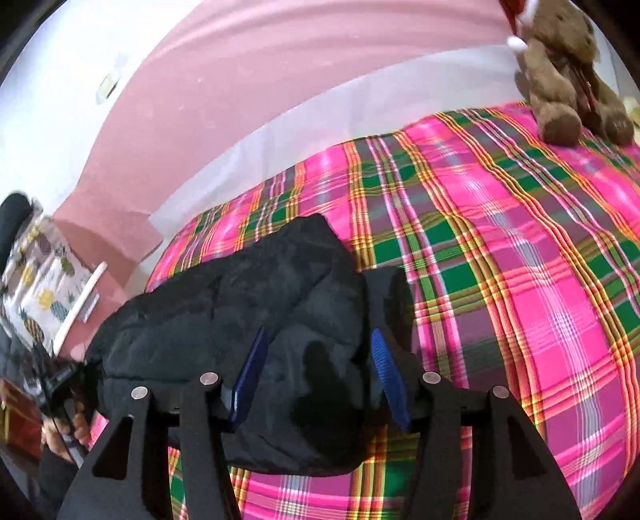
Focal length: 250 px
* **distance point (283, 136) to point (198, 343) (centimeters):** 60
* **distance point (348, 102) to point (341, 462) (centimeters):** 68
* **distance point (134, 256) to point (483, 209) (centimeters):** 147
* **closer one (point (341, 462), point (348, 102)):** point (341, 462)
